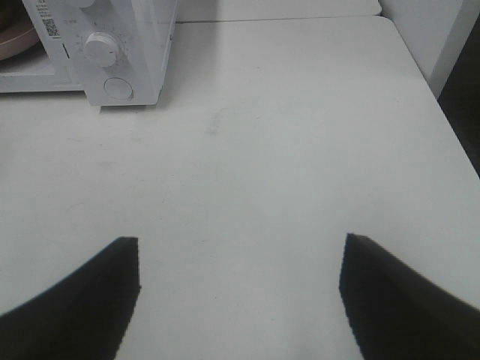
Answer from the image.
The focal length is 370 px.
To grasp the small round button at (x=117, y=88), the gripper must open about 4 centimeters.
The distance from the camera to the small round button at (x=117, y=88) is 49 centimeters.
